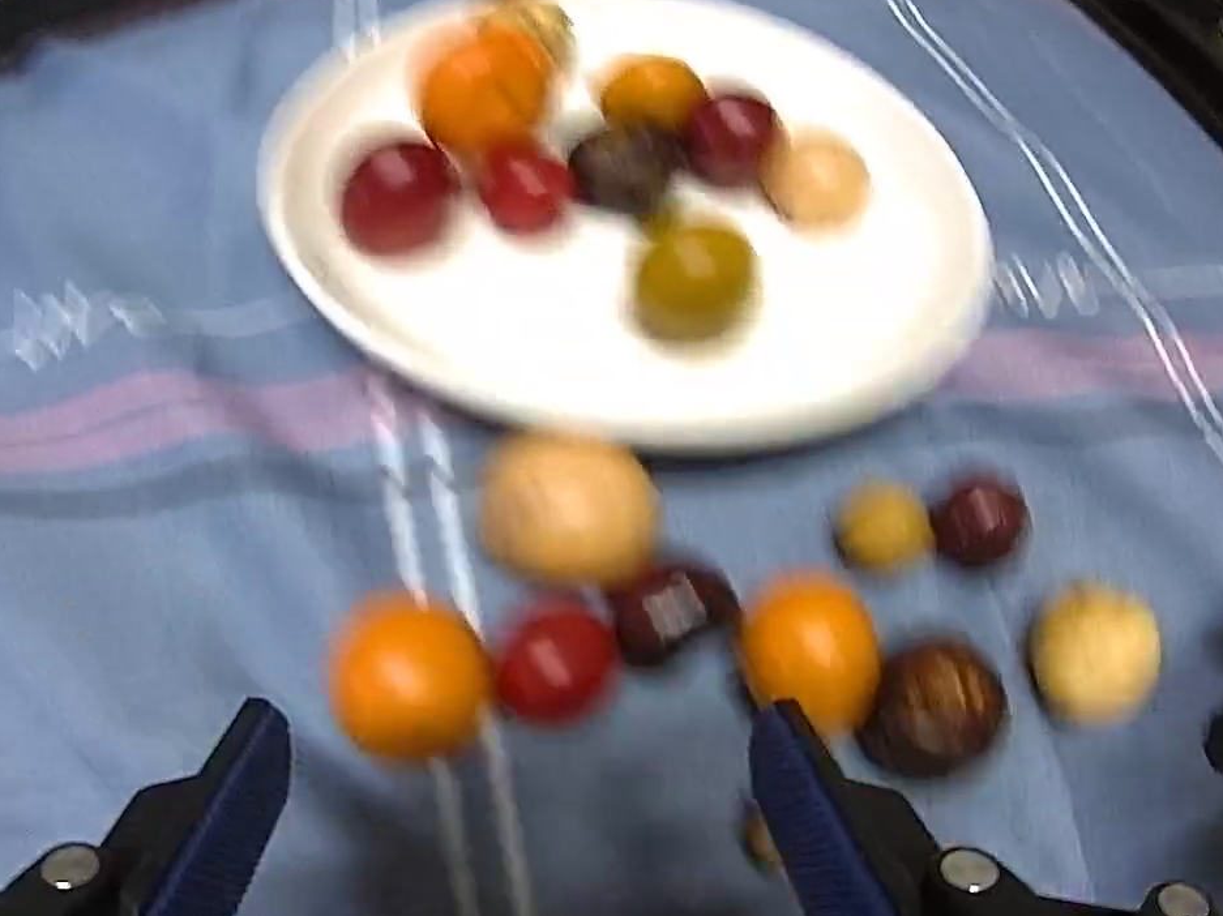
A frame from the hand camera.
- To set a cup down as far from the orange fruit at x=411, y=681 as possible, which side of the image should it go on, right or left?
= right
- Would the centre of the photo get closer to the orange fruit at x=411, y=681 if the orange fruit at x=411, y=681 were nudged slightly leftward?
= no
